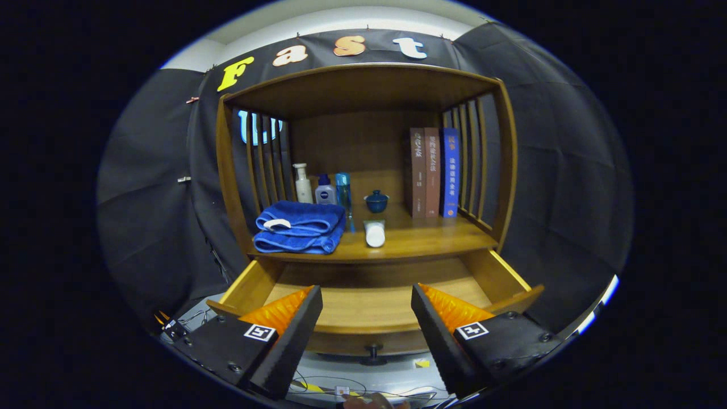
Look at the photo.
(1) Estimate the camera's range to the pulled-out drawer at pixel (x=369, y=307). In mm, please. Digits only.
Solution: 325
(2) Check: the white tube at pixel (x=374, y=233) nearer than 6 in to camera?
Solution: no
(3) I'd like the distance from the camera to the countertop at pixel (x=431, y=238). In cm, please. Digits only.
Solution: 37.1
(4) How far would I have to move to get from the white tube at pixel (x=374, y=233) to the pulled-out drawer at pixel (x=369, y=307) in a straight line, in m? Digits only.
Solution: 0.172
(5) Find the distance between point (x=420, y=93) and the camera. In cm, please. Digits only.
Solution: 34.8
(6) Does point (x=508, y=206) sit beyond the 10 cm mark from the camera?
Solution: yes
